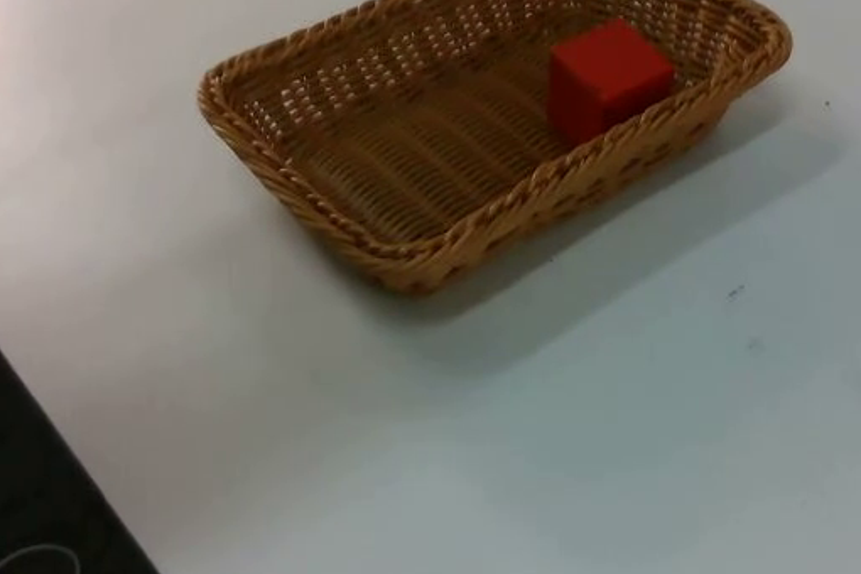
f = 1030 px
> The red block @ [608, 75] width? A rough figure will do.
7 centimeters
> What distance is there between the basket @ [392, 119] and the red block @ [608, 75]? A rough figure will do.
14 centimeters
